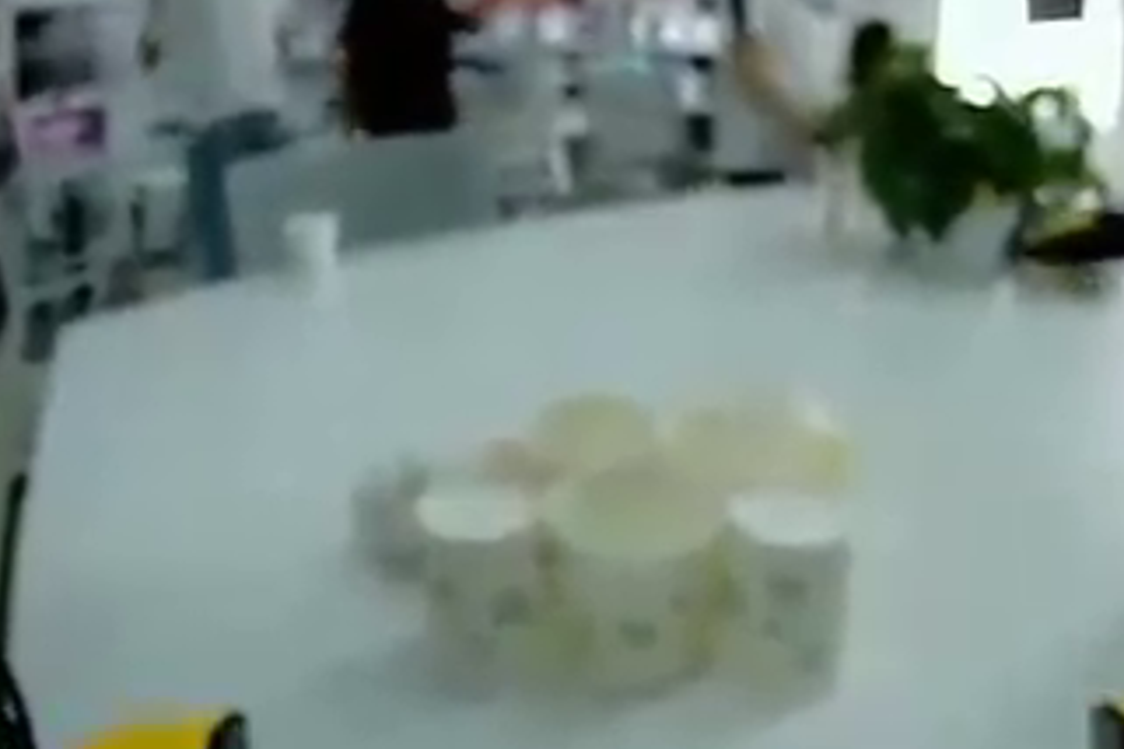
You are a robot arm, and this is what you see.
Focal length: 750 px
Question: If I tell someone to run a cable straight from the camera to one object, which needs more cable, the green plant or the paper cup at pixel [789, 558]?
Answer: the green plant

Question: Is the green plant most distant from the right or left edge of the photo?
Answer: left

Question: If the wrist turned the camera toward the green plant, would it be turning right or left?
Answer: right

